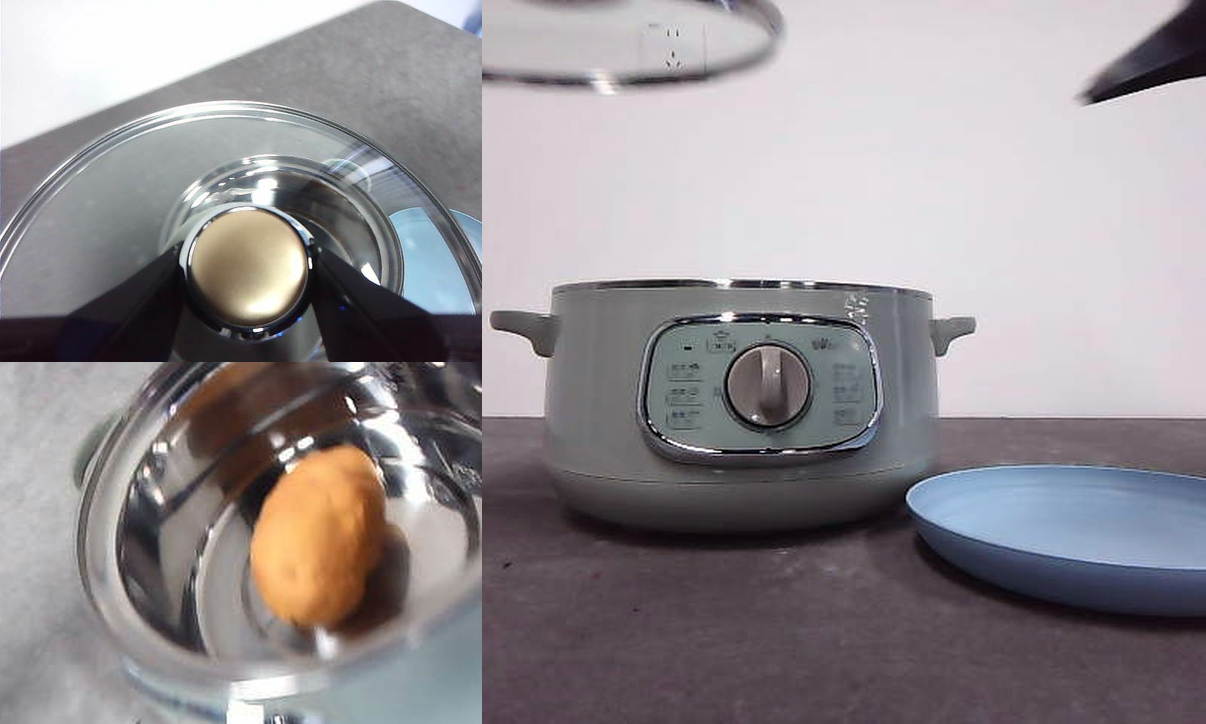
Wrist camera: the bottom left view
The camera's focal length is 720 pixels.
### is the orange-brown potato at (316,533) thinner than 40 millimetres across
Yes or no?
No.

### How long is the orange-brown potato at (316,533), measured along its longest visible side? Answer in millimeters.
93 millimetres.

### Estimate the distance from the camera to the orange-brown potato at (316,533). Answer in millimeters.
344 millimetres.

